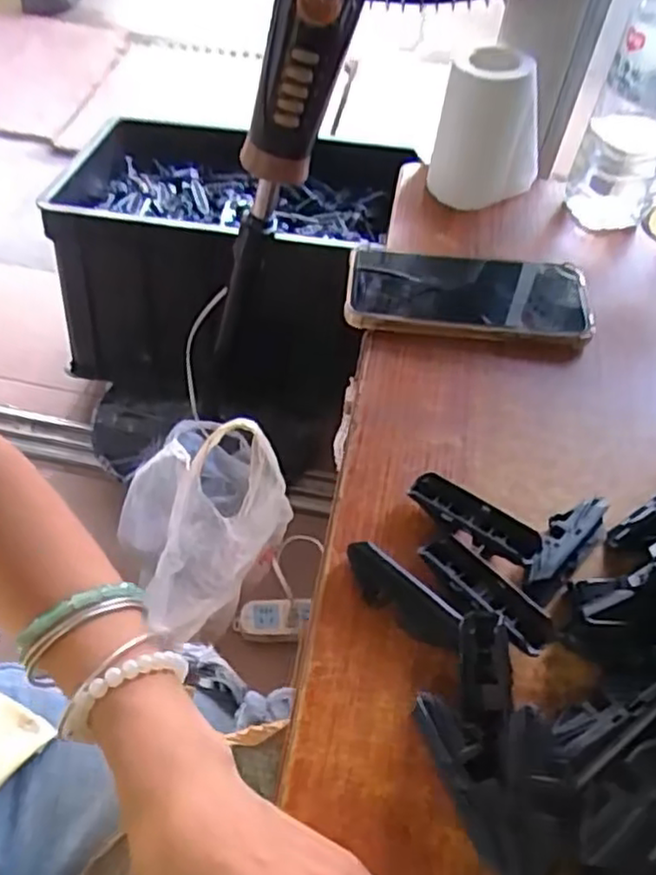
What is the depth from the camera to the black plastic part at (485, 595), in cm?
34.7
